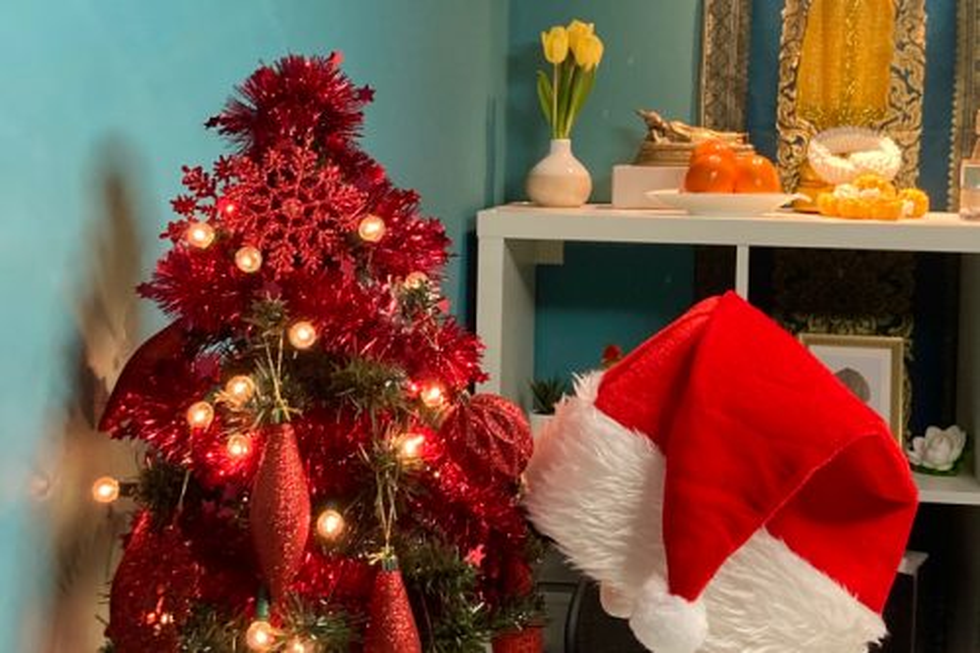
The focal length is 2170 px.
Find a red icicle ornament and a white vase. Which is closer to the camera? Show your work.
Red icicle ornament: at (279, 510), depth: about 151.4 cm
White vase: at (559, 179), depth: about 307.9 cm
Comparison: 151.4 < 307.9
Closer: red icicle ornament
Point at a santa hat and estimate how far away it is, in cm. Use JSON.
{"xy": [726, 493], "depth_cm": 169.5}
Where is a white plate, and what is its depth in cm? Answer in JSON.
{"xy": [724, 202], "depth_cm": 283.4}
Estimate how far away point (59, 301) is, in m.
1.61
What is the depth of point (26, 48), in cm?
155.1
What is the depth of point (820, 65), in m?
3.16
